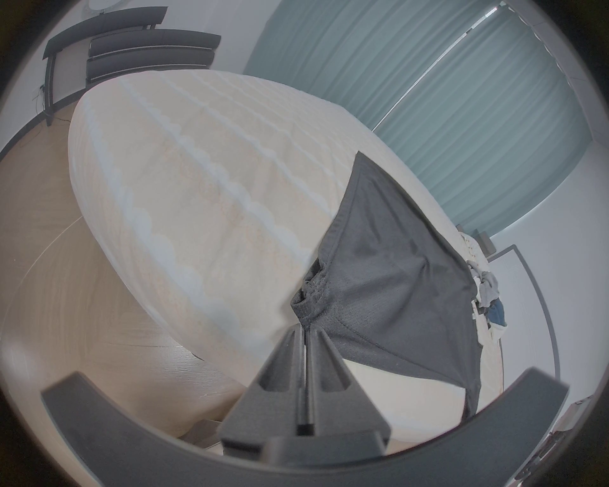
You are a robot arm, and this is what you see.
Question: Is the spot at [335, 165] nearer the camera than the spot at [363, 229], or is it the reverse?
Answer: The spot at [363, 229]

Question: Determine the additional camera distance of the spot at [275, 235] over the spot at [171, 268].
Answer: 46 mm

Question: Tell me the distance from the viewpoint to the spot at [243, 176].
Answer: 140 mm

Question: Would the spot at [179, 255] be more than 50 mm from the camera in this shot?
Answer: Yes

Question: Please tell me the depth of the spot at [381, 147] as seen from the camera.
Answer: 749 mm

Question: how far the spot at [171, 268] from the spot at [275, 235]
Answer: 78 mm

Question: Report the point-to-point distance between the spot at [381, 147] and the spot at [335, 165].
Answer: 706 mm

